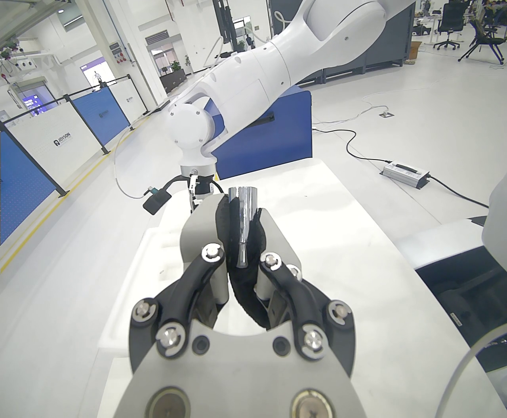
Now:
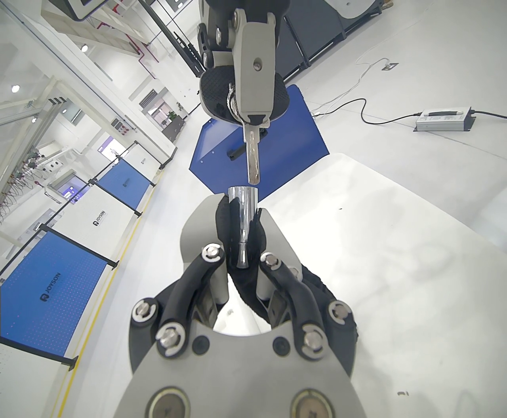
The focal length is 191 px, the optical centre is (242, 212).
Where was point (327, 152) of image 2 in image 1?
[310, 156]
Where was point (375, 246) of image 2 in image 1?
[319, 224]
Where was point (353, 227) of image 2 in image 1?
[309, 210]
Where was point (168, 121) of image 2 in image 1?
[170, 70]
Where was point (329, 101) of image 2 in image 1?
[327, 122]
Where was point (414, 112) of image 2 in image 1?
[386, 159]
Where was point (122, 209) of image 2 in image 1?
[89, 140]
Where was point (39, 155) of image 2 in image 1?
[18, 47]
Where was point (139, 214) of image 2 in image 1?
[106, 152]
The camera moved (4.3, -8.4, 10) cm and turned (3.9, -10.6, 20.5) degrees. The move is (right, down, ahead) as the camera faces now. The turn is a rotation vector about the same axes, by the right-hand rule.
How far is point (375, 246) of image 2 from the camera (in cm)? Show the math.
In image 1: (319, 224)
Lens distortion: small
With the camera's turn undone = (319, 224) rotated by (-3.9, 10.6, -20.5) degrees = (365, 201)
Parallax in y = 201 − 246 = -45 px
Pixels from centre = 201 − 212 = -11 px
Depth = (focal length × move down − pixels from centre × move ahead) / parallax = (191 × (-8.4) − (-11) × 10) / (-45) = (-1604.4 − (-110)) / (-45) = -1494.4 / (-45) = 33.2 cm
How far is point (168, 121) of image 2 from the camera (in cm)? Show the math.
In image 1: (170, 70)
Lens distortion: too large to triangulate
Depth by eye ≈ 690.7 cm
